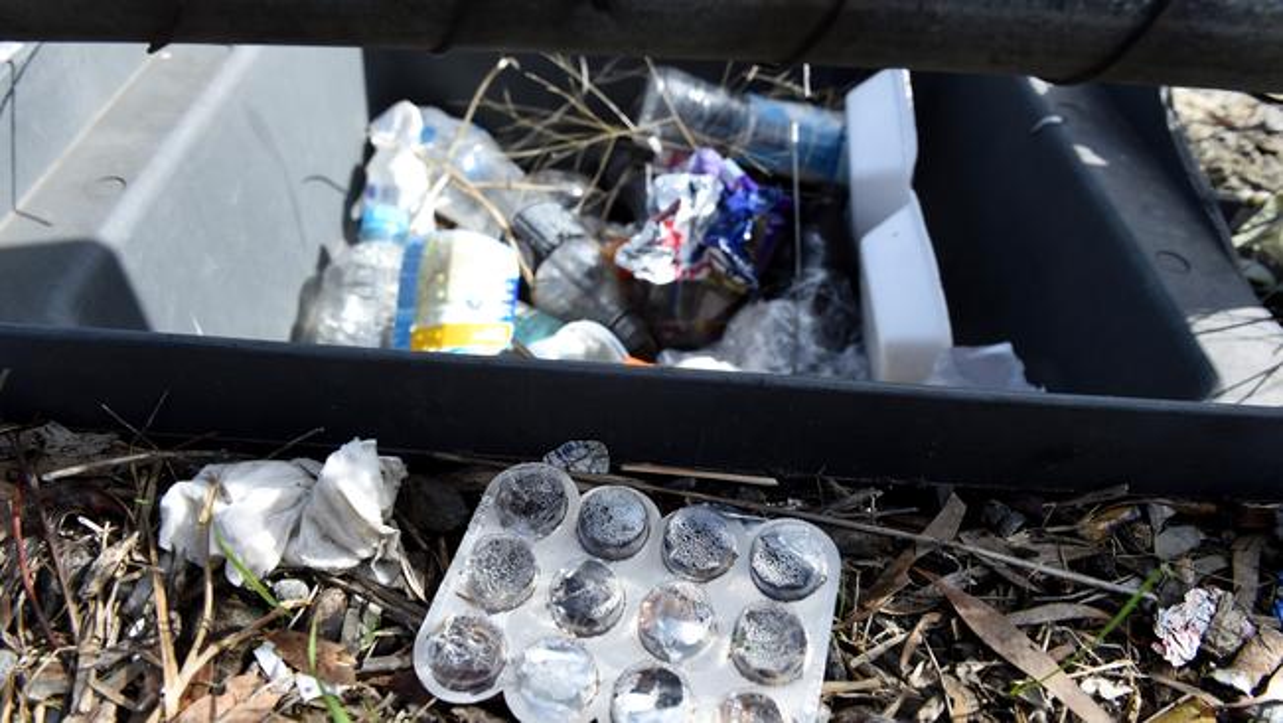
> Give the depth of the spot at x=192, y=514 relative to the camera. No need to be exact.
About 79 cm from the camera.
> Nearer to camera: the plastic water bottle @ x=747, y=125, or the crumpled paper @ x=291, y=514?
The crumpled paper is in front.
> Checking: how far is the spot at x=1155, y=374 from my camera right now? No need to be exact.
Its depth is about 95 cm.
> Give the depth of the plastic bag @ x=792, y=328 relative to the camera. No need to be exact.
Looks like 111 cm.
